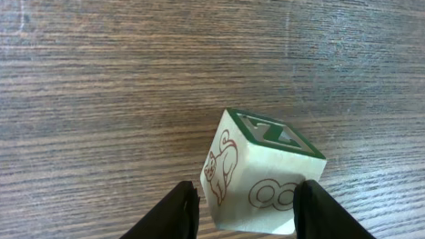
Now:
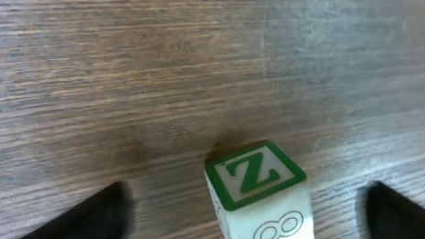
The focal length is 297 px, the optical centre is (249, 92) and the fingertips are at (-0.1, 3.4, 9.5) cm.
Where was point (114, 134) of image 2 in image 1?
[132, 96]
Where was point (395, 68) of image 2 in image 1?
[420, 65]
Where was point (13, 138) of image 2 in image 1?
[37, 88]
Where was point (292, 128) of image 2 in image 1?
[309, 114]
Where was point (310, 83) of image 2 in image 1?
[332, 69]
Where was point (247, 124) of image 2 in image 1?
[264, 103]
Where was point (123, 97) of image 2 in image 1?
[145, 60]
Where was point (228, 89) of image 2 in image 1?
[249, 65]
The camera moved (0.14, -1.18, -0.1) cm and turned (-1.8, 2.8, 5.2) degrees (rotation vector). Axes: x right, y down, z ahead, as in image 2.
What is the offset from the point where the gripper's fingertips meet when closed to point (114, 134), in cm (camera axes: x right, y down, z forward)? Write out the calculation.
In image 1: (132, 96)
Lens distortion: small
Without the rotation = (132, 96) rotated by (1.8, -2.8, -5.2) degrees = (115, 98)
Disparity in y = 98 − 134 = -36 px
Pixels from centre = 98 − 92 = 6 px
Depth = (focal length × move down − pixels from centre × move ahead) / disparity = (297 × (-1.18) − 6 × (-0.1)) / (-36) = (-350.46 − (-0.6)) / (-36) = -349.86 / (-36) = 9.7 cm
Right of the camera = (x − centre x) × depth / focal length = (114 − 249) × 9.7 / 297 = -4.4 cm
Down from the camera = (y − centre y) × depth / focal length = (134 − 92) × 9.7 / 297 = 1.4 cm
From the fingertips = (right, down, depth) − fingertips = (-4.4, 1.4, 9.7) − (-0.1, 3.4, 9.5) = (-4.3, -2.0, 0.2) cm
Is that point where the fingertips would close? maybe
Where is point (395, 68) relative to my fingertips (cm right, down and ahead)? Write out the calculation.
In image 1: (420, 65)
Lens distortion: small
Without the rotation = (420, 65) rotated by (1.8, -2.8, -5.2) degrees = (398, 42)
Disparity in y = 42 − 68 = -26 px
Pixels from centre = 42 − 92 = -50 px
Depth = (focal length × move down − pixels from centre × move ahead) / disparity = (297 × (-1.18) − (-50) × (-0.1)) / (-26) = (-350.46 − 5) / (-26) = -355.46 / (-26) = 13.7 cm
Right of the camera = (x − centre x) × depth / focal length = (395 − 249) × 13.7 / 297 = 6.7 cm
Down from the camera = (y − centre y) × depth / focal length = (68 − 92) × 13.7 / 297 = -1.1 cm
From the fingertips = (right, down, depth) − fingertips = (6.7, -1.1, 13.7) − (-0.1, 3.4, 9.5) = (6.8, -4.5, 4.2) cm
Is that point where the fingertips would close? no
